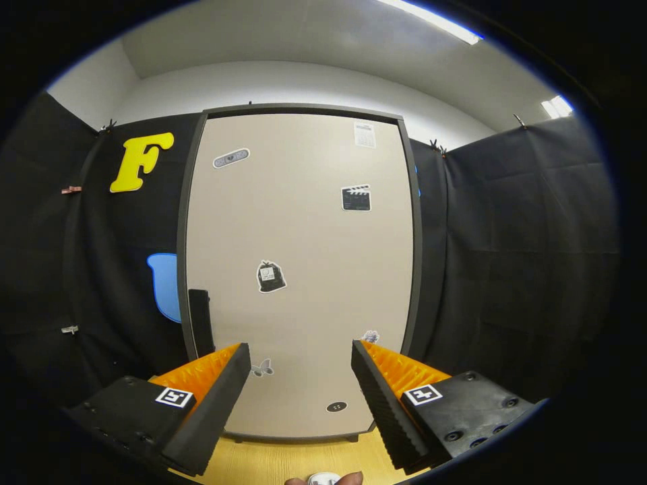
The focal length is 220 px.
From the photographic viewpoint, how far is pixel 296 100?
33.08 inches

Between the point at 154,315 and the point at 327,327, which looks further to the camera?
the point at 154,315

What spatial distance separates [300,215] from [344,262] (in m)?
0.10

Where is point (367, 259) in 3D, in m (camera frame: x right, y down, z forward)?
(0.064, 0.028, 0.315)

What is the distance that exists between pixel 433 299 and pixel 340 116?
0.98 meters

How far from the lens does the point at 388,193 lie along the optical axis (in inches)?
12.65

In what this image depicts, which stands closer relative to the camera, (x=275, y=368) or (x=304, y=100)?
(x=275, y=368)

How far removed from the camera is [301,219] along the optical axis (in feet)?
1.02

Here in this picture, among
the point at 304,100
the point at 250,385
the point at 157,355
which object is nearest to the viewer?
the point at 250,385

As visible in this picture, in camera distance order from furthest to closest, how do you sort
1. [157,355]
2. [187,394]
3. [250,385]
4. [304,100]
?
[304,100] > [157,355] > [250,385] > [187,394]

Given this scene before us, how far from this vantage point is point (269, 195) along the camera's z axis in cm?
31.1

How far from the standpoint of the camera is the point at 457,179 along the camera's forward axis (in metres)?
0.91

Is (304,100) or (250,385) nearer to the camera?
(250,385)

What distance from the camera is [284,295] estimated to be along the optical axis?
0.31m

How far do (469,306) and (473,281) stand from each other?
0.410 feet

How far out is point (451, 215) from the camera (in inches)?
37.35

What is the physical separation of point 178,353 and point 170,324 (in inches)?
5.72

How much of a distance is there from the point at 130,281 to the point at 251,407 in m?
0.68

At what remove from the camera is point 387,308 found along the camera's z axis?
0.31 meters

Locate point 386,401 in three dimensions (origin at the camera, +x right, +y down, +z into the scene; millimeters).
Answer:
(32, 82, 72)

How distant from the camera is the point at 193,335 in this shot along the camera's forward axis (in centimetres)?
28.7

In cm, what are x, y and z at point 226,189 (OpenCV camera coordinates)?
(-14.7, -9.5, 30.6)

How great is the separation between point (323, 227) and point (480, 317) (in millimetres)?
891
